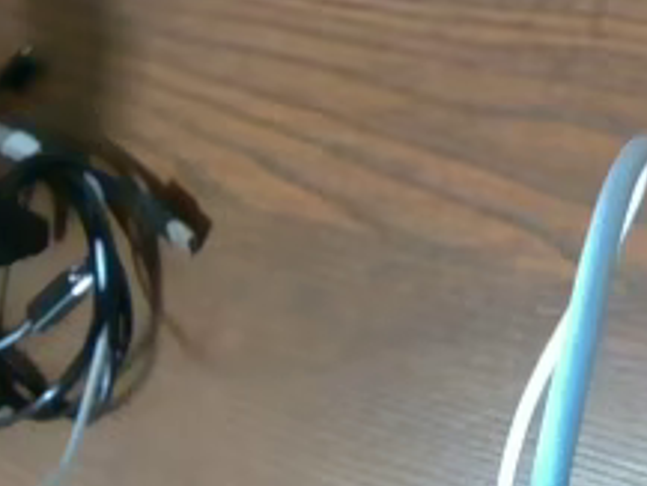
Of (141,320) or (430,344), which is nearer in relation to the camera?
(430,344)

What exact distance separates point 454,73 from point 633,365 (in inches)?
4.98

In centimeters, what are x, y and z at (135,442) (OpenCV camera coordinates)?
(-7.9, 8.7, 44.2)

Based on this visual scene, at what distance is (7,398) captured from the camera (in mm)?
482

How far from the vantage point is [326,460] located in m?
0.381

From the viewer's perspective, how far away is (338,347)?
1.248 feet

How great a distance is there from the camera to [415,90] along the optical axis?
0.367m

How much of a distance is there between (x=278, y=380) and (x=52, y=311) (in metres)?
0.127

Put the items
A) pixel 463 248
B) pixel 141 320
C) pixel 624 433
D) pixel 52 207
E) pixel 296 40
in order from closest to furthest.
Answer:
1. pixel 624 433
2. pixel 463 248
3. pixel 296 40
4. pixel 141 320
5. pixel 52 207

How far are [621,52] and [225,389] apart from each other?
21.1 cm

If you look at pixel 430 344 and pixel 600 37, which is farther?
pixel 430 344

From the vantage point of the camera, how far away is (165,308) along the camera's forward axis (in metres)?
0.436

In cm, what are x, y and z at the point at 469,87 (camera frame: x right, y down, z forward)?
(5.4, -5.7, 35.3)

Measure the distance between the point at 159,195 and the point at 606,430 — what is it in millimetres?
225

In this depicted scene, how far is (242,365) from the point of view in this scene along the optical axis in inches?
16.09

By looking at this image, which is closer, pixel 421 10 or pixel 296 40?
pixel 421 10

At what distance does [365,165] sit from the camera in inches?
14.92

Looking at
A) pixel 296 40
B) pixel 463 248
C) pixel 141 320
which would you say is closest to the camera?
pixel 463 248

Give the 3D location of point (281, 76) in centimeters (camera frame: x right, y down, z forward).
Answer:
(-1.5, -6.8, 40.7)

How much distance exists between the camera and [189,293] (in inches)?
16.91

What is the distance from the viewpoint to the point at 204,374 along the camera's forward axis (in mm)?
421

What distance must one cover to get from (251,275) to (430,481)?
0.376ft

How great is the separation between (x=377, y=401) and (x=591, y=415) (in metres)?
0.087
